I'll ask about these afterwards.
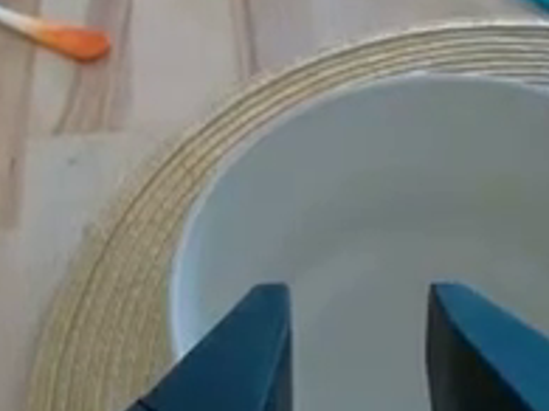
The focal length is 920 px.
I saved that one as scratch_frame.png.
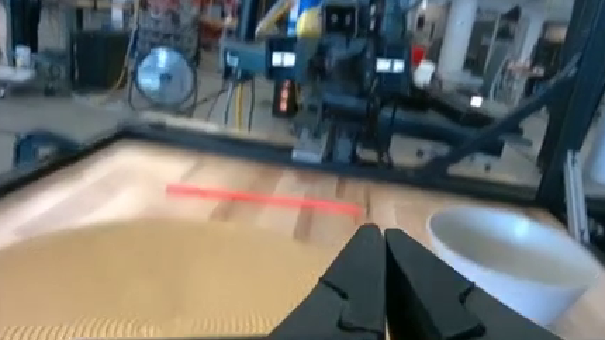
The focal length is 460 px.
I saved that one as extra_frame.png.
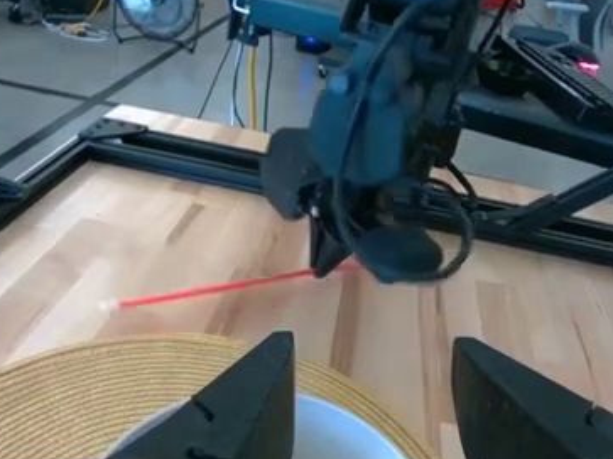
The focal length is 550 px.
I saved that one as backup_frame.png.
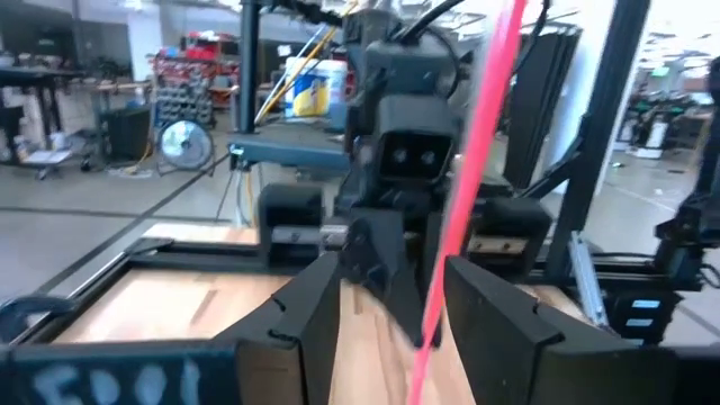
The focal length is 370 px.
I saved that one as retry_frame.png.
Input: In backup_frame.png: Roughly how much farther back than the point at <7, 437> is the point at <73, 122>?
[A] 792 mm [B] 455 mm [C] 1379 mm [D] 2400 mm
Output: D
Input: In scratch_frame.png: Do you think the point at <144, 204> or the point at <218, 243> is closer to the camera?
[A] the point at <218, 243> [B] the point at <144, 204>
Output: A
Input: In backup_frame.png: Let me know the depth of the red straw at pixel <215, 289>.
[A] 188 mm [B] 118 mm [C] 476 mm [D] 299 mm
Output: C
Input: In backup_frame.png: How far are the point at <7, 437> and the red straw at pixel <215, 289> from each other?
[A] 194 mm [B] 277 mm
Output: A
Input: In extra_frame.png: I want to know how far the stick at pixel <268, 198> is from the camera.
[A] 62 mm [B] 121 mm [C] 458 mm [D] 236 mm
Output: C
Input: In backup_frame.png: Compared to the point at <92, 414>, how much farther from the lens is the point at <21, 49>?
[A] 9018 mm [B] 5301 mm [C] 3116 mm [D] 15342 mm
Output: C
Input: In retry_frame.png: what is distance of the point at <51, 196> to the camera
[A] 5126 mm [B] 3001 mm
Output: B
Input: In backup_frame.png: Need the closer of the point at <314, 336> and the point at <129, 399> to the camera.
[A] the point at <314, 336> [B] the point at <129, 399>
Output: B
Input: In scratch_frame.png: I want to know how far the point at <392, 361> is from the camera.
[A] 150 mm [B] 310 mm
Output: B
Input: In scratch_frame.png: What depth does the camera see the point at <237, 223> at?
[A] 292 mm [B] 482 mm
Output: A
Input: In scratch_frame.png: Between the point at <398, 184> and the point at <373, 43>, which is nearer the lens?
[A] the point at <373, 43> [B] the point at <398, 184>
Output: B
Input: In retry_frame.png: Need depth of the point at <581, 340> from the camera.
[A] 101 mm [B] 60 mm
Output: B
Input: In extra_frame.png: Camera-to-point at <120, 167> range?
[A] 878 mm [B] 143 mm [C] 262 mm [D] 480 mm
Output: D
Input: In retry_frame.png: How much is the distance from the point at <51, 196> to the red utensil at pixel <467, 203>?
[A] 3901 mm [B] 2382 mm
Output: A
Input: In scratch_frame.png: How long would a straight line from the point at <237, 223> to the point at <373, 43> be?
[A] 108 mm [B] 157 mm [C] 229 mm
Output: B
